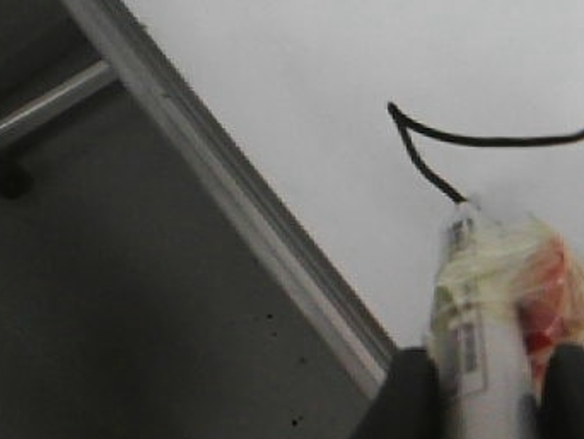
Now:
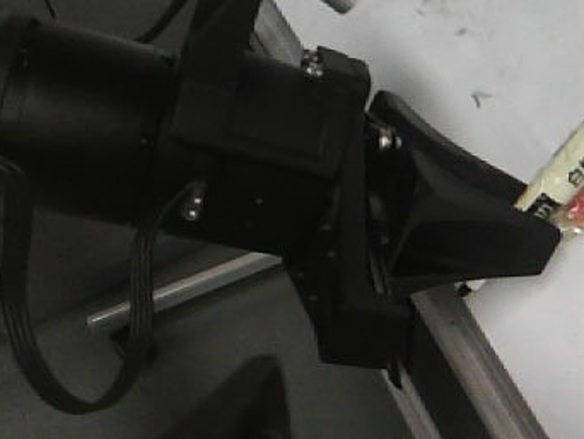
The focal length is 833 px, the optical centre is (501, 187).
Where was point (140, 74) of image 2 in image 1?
moved
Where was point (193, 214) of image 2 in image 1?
moved
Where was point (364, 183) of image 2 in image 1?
moved
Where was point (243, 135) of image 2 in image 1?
moved
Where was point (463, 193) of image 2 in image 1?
moved
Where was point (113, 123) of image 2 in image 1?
moved
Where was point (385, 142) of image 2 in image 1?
moved
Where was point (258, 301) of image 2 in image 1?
[121, 112]
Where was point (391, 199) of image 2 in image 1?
moved
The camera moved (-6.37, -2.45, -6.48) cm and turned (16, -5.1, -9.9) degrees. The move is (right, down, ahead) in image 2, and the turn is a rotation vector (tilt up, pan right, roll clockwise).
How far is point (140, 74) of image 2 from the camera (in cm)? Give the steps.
Match in image 1: it moved, so can't triangulate
Depth ~ 24.2 cm
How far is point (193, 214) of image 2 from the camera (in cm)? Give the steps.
Match in image 1: it moved, so can't triangulate
Depth ~ 25.4 cm
